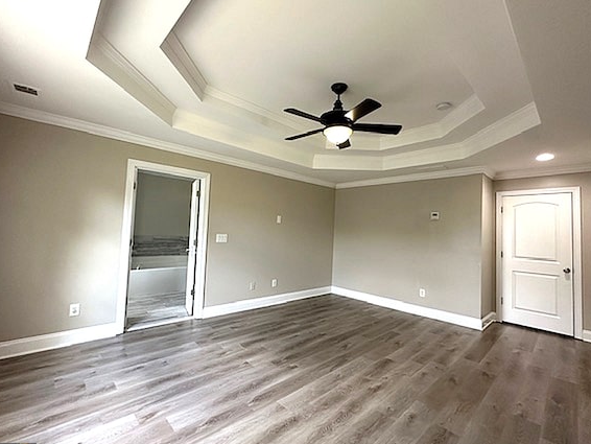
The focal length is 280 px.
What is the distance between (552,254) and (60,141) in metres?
6.53

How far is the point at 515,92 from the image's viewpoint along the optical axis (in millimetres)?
2446

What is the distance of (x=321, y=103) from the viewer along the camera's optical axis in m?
3.04

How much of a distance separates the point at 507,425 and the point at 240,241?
371 cm

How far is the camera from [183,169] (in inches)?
157

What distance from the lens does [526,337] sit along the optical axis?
3889 millimetres

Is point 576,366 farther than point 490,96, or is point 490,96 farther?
point 576,366

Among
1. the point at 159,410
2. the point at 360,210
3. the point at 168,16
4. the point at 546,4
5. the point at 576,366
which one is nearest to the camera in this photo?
the point at 546,4

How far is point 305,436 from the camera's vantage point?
1883 mm

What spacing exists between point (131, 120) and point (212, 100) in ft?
2.98

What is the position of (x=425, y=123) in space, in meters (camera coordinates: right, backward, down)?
(1.64, -3.55, -1.25)

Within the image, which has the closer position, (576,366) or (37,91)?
(37,91)

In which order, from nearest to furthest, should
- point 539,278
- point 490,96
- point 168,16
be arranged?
1. point 168,16
2. point 490,96
3. point 539,278

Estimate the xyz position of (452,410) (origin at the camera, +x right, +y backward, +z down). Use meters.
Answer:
(1.22, -2.21, 1.46)

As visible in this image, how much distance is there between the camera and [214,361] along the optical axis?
2879 millimetres

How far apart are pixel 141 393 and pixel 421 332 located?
135 inches

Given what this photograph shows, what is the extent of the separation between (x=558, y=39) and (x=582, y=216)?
3.67m

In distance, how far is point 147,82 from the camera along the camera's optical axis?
8.31 ft

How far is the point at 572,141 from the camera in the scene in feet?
9.97

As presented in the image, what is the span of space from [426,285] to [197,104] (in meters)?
4.37

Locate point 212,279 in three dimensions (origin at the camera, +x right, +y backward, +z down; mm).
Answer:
(-1257, -4281, 865)

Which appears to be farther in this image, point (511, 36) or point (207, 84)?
point (207, 84)

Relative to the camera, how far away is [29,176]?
9.46 ft
